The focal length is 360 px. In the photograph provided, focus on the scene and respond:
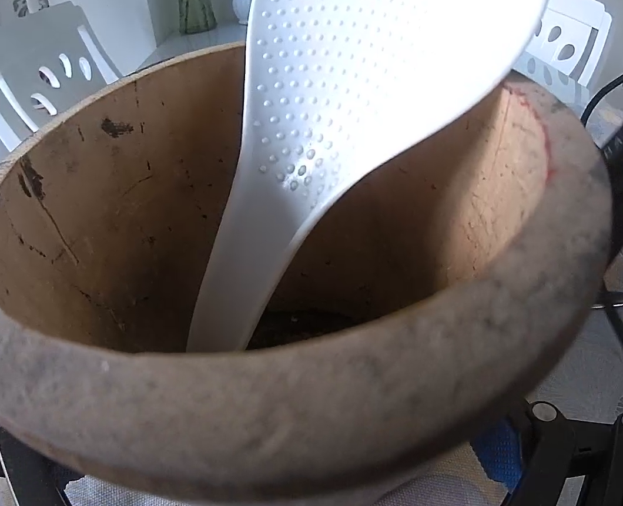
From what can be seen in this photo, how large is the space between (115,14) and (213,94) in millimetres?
790

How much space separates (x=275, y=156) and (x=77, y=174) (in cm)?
4.3

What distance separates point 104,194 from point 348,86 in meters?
0.058

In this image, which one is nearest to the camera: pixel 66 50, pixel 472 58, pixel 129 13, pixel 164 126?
pixel 472 58

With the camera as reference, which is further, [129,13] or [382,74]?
[129,13]

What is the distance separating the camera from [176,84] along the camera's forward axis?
0.075 metres

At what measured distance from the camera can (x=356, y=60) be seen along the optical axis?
0.215 ft

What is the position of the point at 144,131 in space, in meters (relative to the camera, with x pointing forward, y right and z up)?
(0.076, -0.039, 0.029)

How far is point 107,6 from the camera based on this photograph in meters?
0.554

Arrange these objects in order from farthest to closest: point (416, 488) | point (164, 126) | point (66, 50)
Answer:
1. point (66, 50)
2. point (416, 488)
3. point (164, 126)

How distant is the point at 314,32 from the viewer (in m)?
0.065

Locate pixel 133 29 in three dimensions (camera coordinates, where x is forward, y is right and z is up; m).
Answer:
(0.609, -0.382, 0.487)

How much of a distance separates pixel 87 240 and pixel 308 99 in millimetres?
58

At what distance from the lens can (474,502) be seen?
0.103 metres

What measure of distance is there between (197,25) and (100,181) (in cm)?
85.3

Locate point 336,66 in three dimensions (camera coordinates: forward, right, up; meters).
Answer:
(0.067, 0.006, 0.038)

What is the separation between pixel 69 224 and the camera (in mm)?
63

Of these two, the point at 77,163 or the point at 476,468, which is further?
the point at 476,468

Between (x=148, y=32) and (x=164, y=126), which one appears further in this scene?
(x=148, y=32)

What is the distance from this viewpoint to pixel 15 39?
0.315m

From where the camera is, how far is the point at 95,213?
0.070 metres

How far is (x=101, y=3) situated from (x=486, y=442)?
89.8 cm

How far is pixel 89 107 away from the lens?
6.1 centimetres
